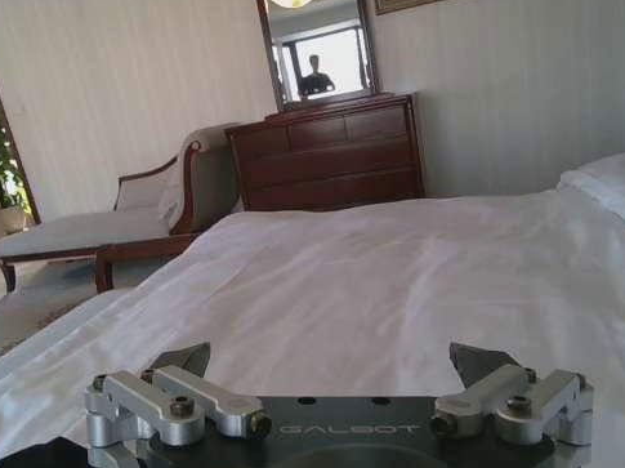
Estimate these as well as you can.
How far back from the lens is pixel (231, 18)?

approx. 3.40 meters

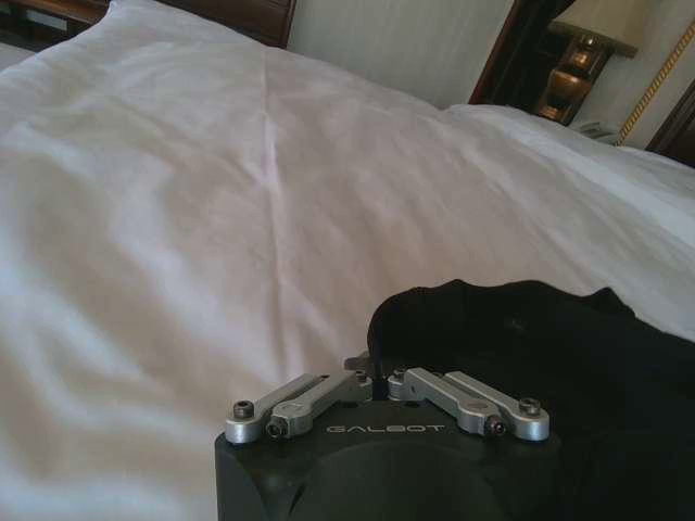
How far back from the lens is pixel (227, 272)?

approx. 0.27 meters

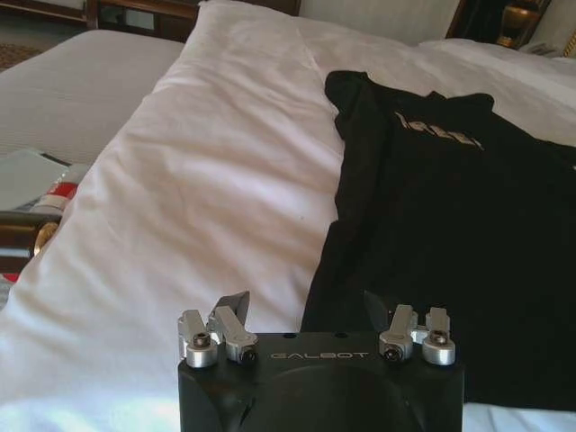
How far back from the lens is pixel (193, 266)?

approx. 0.27 meters

